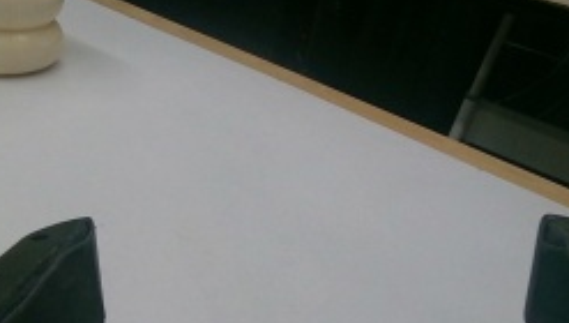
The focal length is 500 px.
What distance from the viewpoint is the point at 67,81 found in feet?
1.24

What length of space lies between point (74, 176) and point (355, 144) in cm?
21.3

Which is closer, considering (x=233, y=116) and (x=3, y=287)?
(x=3, y=287)

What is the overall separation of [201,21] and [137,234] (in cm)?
142.9

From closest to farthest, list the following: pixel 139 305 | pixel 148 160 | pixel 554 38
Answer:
pixel 139 305 → pixel 148 160 → pixel 554 38

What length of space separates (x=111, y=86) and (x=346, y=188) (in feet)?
0.65

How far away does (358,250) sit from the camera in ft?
0.89

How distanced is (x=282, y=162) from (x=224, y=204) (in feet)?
0.24

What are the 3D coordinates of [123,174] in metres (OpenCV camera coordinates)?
(-0.092, 0.008, 0.284)

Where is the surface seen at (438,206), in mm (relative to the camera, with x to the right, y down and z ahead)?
(103, 31, 337)

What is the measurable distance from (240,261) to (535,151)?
5.313 ft

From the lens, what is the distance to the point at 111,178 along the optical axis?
278 mm

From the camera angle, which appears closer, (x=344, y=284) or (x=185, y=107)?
(x=344, y=284)

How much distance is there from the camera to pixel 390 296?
9.57 inches

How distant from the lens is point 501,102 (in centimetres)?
164.6

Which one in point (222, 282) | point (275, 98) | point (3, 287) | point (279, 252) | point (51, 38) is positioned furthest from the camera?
point (275, 98)

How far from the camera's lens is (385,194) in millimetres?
336

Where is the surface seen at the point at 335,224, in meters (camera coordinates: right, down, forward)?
(0.029, 0.037, 0.289)

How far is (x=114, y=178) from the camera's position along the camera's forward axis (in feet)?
0.91

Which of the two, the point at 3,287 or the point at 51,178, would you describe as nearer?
the point at 3,287

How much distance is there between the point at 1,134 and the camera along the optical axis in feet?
0.95

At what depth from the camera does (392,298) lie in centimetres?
24.1

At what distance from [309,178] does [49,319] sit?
0.27 meters
